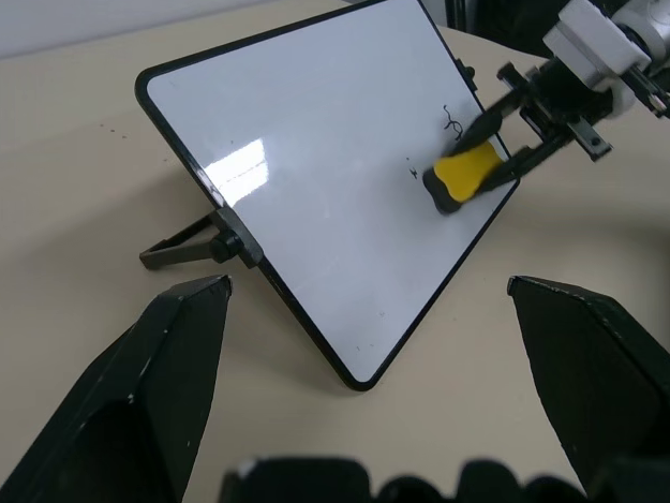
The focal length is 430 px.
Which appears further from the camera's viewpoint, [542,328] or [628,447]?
[542,328]

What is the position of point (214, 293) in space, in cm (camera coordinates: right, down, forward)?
(-2.5, 0.9, 8.7)

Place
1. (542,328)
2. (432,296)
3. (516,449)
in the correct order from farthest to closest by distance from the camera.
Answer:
(432,296)
(516,449)
(542,328)

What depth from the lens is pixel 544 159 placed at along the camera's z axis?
229 millimetres

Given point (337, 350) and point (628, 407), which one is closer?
point (628, 407)

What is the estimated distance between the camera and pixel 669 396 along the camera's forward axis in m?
0.056

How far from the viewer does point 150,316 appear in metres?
0.070

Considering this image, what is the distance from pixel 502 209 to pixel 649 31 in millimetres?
119

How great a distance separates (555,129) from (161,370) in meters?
0.238

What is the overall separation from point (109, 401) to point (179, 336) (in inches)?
0.58

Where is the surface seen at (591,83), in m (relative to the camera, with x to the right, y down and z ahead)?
(0.126, -0.083, 0.204)

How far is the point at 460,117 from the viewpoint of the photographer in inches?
10.84

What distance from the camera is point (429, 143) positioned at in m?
0.246

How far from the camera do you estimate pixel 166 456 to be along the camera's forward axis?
2.42 inches

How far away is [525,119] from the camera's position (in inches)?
9.51

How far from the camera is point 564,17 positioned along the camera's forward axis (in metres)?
0.196
